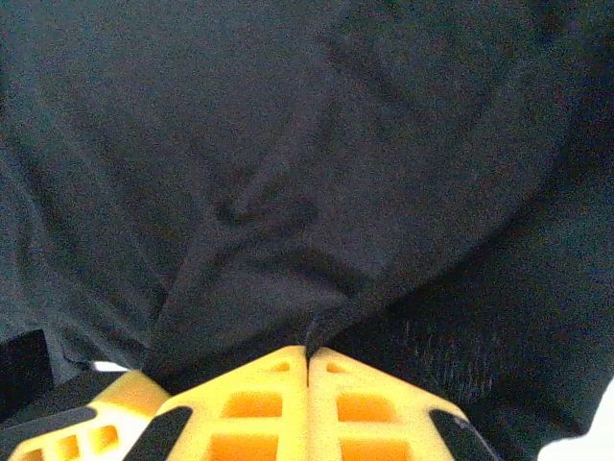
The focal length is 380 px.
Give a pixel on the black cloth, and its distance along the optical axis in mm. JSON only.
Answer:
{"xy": [288, 143], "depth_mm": 184}

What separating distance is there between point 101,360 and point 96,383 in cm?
16.7

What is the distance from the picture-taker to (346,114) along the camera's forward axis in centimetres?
17.2

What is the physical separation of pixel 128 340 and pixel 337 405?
0.270 metres

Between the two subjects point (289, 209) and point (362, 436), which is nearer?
point (362, 436)

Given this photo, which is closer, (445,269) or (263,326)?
(445,269)

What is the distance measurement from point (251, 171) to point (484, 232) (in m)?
0.120

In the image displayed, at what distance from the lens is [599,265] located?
13.8cm

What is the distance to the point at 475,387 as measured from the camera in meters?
0.160

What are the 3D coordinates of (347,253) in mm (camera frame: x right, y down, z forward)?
(20, 10, 177)

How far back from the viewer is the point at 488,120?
0.477 feet

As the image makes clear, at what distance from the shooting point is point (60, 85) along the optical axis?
284 millimetres

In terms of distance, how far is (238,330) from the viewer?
0.673 feet

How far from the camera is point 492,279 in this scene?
0.155 meters

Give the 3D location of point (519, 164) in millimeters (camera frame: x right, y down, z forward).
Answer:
(82, -25, 142)

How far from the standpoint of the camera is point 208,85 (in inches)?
8.46

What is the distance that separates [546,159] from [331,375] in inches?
4.69

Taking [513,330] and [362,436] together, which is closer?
[362,436]
